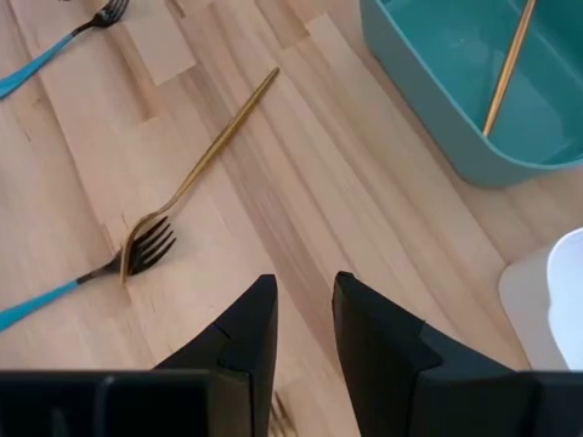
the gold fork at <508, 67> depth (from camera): 289 millimeters.
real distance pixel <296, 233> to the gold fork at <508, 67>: 193 millimeters.
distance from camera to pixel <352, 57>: 330 millimeters.
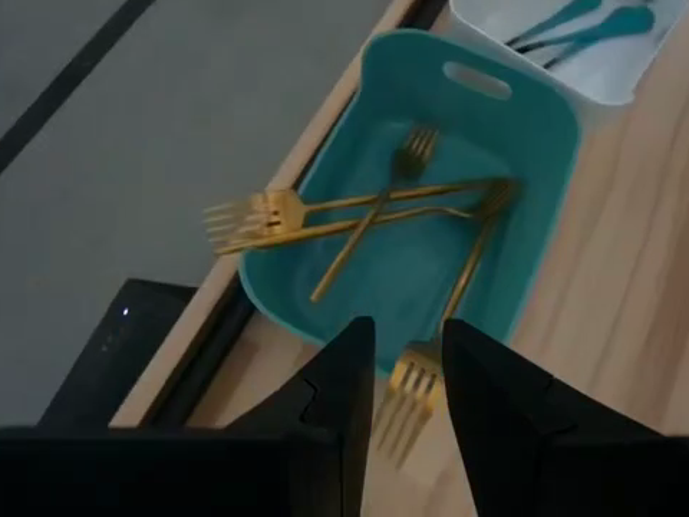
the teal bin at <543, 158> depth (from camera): 301 millimeters.
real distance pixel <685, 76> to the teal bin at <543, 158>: 195 millimeters.
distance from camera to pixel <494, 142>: 335 millimeters.
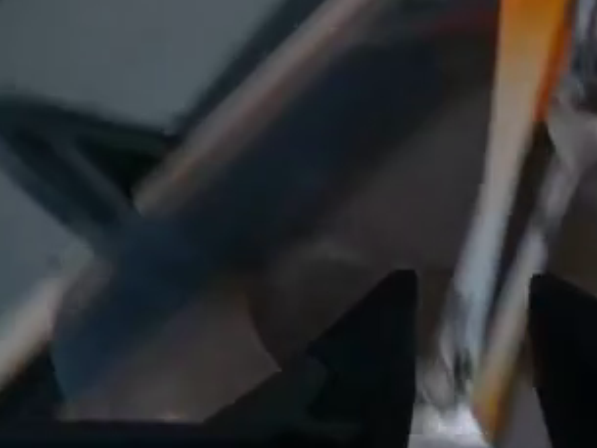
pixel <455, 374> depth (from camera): 189 millimeters.
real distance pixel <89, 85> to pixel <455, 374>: 1240 millimeters.
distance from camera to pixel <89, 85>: 1305 millimeters.
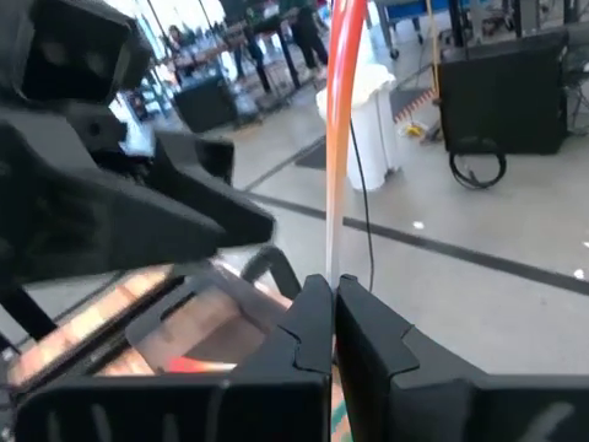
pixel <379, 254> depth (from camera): 1888 millimeters.
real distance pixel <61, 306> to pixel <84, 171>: 2710 millimeters.
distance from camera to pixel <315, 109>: 4048 millimeters.
